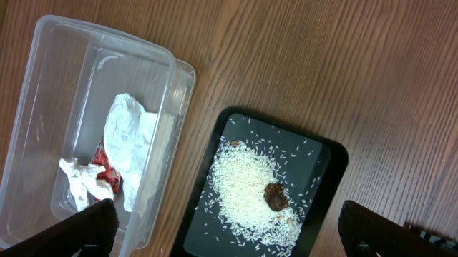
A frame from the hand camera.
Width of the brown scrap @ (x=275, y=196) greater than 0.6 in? yes
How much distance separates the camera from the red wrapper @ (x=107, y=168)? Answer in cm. 36.4 cm
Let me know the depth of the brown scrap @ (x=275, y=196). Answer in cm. 36.1 cm
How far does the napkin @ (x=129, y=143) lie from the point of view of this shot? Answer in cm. 35.4 cm
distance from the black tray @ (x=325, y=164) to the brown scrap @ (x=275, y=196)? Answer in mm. 91 mm
